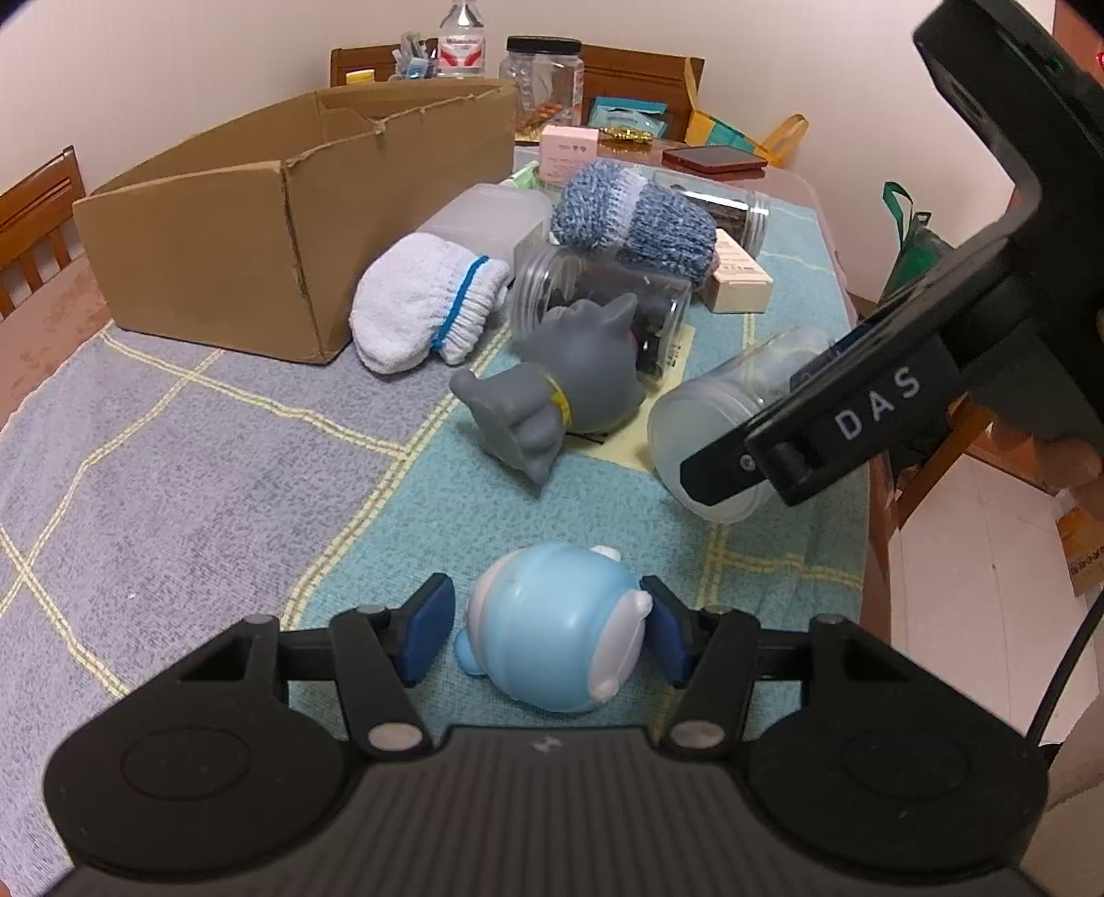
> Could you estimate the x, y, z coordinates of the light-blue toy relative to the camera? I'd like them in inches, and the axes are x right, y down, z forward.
(0.1, 1.5, 4.5)
